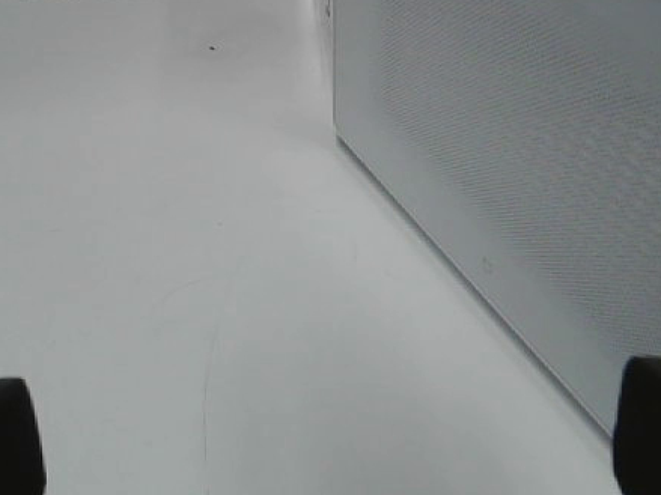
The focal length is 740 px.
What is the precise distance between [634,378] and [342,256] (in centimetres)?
36.7

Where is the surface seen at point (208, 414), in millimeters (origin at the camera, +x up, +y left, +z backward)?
(-91, 67, -405)

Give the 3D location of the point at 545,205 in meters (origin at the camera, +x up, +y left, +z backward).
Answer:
(0.021, -0.105, -0.365)

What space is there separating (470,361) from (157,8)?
44.6 centimetres

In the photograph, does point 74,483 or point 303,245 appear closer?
point 74,483

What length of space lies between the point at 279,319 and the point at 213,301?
4.4 cm

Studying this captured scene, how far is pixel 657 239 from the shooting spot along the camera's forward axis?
1.013 ft

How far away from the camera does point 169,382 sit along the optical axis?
41.8 cm

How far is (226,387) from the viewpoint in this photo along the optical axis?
41.6 cm

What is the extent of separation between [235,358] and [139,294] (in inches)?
3.14

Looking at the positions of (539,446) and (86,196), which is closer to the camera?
(539,446)

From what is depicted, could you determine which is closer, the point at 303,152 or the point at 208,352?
the point at 208,352

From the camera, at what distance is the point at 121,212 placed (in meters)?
0.508

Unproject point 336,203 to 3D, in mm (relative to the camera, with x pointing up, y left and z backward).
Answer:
(30, -4, -512)

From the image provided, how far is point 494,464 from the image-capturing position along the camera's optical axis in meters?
0.385

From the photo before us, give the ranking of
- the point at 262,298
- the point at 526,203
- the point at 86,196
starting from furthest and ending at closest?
the point at 86,196 → the point at 262,298 → the point at 526,203

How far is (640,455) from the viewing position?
11.4 centimetres

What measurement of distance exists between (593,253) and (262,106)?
0.316 metres

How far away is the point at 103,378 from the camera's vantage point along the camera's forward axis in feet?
1.381

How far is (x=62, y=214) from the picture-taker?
1.664ft

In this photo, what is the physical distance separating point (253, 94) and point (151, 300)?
213mm

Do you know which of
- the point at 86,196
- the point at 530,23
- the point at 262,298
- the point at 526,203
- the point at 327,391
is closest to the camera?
the point at 530,23

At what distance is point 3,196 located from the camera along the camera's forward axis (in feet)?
1.705
